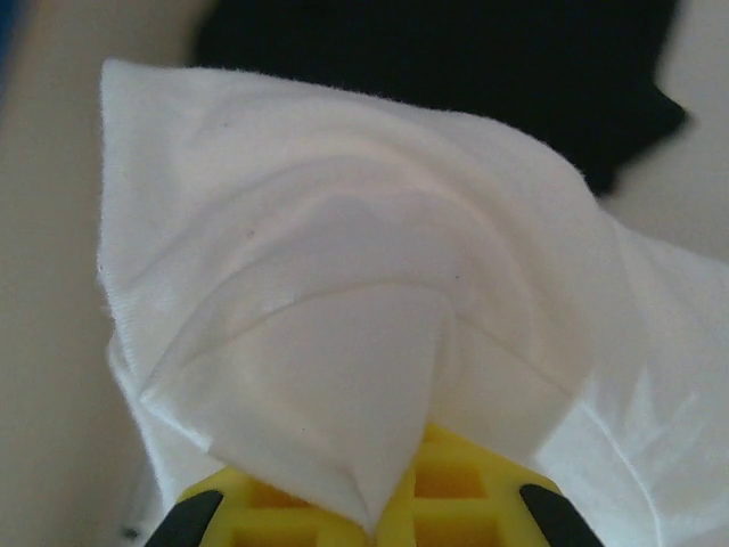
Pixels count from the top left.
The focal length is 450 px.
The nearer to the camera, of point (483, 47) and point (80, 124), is point (483, 47).
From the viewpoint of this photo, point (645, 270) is 8.2 inches away.
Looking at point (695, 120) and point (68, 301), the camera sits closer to point (695, 120).
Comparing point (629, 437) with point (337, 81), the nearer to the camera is point (629, 437).
